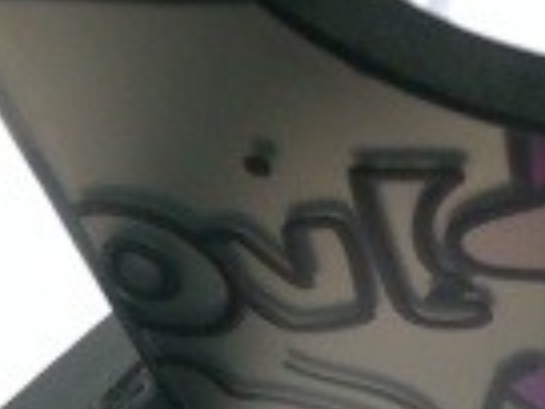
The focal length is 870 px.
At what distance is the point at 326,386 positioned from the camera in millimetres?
63

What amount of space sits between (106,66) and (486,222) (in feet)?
0.069

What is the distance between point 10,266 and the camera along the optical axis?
0.225 meters

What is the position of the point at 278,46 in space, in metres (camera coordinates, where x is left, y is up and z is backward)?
(-0.001, 0.007, -0.043)

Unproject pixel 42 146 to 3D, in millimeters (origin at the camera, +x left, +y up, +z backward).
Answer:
(12, 3, -54)

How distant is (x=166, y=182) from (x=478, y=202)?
1.8cm

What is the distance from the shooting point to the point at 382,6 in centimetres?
4.2

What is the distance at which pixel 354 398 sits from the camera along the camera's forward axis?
64 mm

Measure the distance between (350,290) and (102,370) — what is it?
1.20 inches

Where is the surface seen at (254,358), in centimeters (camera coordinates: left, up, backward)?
(0.1, -1.1, -6.3)

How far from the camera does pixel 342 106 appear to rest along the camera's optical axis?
44 millimetres

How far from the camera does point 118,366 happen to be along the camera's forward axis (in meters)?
0.077

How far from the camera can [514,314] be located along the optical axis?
0.052 metres

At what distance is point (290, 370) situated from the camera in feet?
0.208

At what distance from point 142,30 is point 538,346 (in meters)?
0.030

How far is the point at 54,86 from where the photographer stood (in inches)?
1.95
